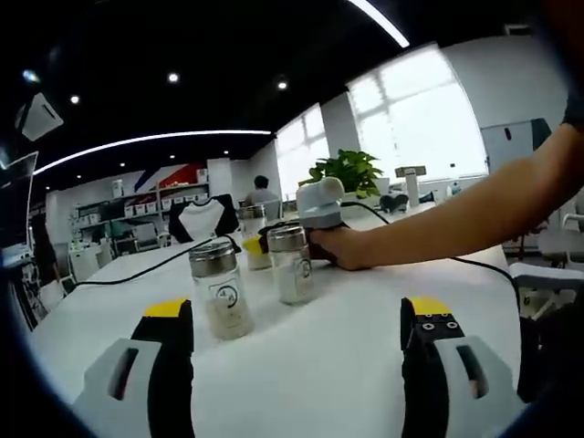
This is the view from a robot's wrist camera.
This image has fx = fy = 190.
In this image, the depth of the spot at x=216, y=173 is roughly 194.0 inches.
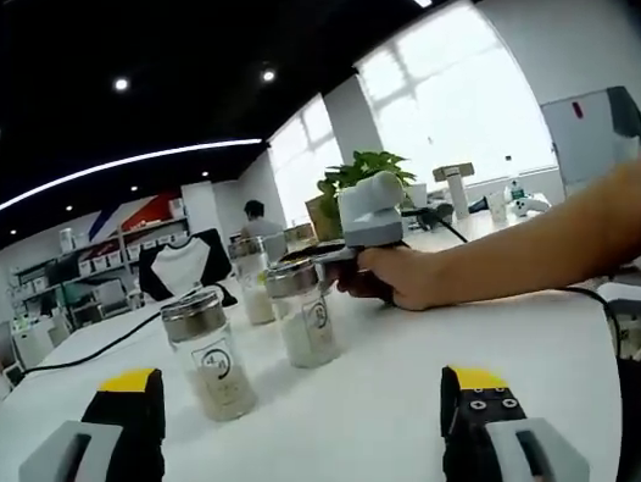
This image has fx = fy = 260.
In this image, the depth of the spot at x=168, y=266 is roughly 42.0 inches.
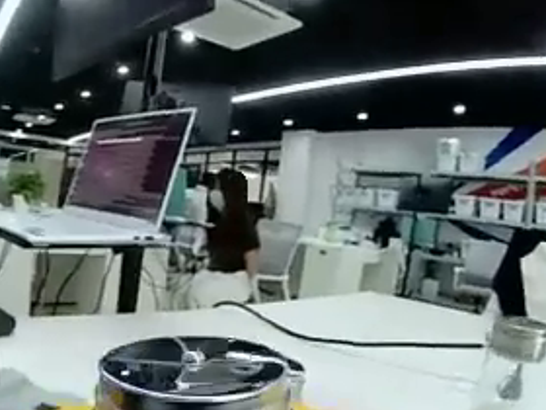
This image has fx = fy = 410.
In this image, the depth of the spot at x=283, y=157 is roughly 241.1 inches.
